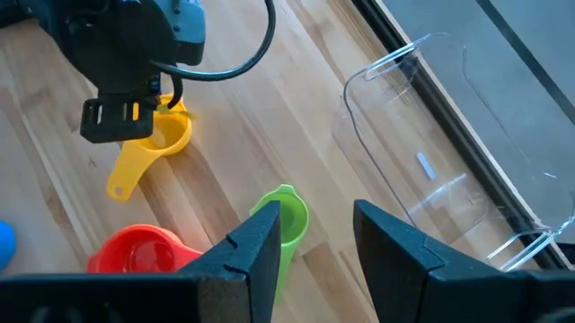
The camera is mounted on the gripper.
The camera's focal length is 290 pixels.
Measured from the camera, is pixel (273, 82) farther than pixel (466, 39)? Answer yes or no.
no

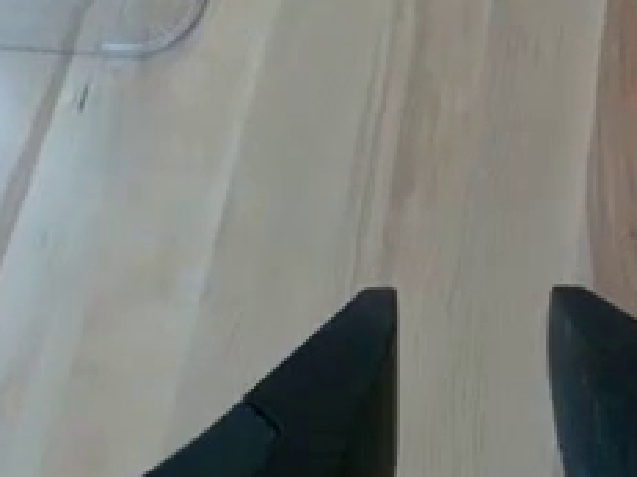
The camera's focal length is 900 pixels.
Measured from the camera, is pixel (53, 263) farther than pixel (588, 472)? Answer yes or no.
yes

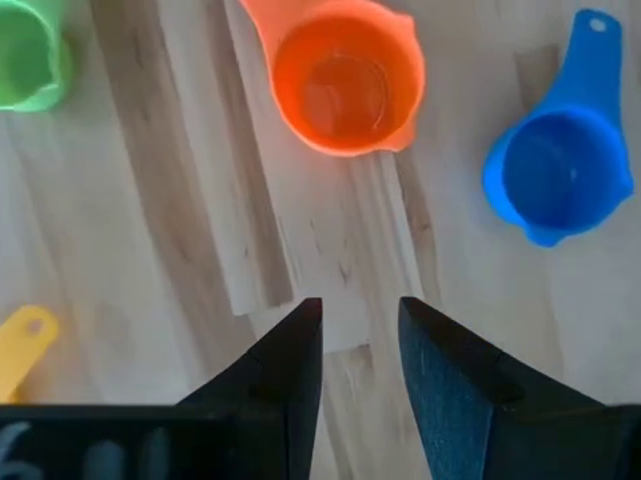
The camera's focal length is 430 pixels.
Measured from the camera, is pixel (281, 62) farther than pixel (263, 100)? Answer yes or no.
no

